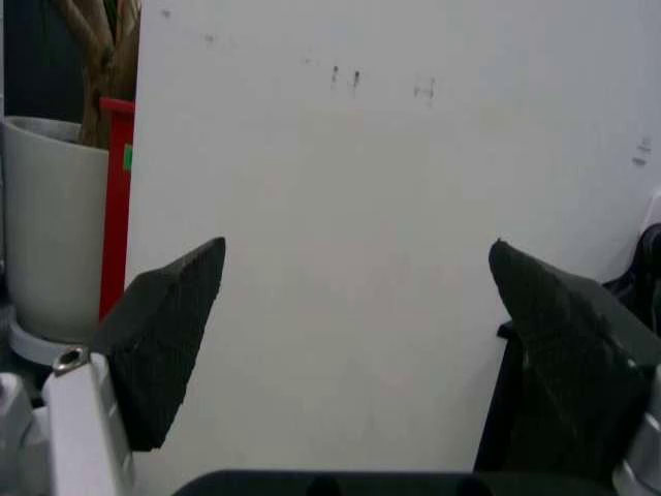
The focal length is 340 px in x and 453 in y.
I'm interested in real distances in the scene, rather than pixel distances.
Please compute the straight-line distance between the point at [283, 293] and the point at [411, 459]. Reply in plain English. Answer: roughly 28.0 cm
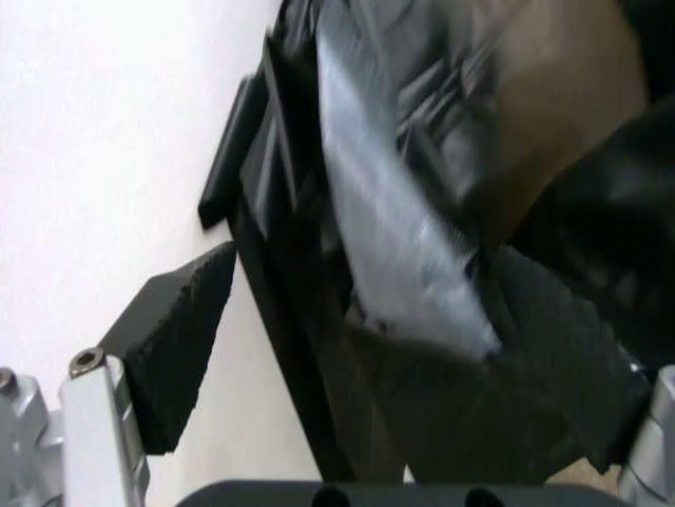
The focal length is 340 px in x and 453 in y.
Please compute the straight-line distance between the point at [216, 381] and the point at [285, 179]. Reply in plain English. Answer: roughly 11.5 cm
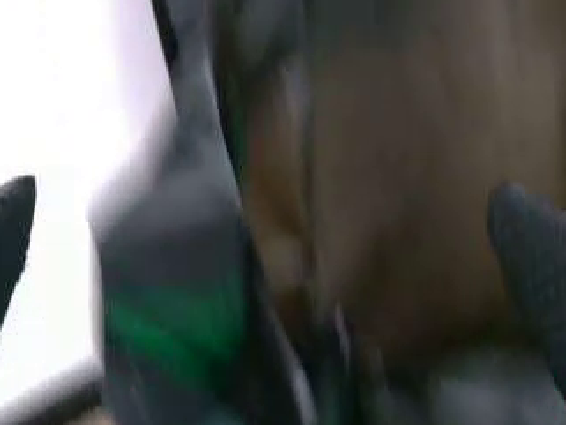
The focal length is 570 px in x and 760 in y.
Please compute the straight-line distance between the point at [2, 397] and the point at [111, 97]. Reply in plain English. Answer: roughly 26.7 cm
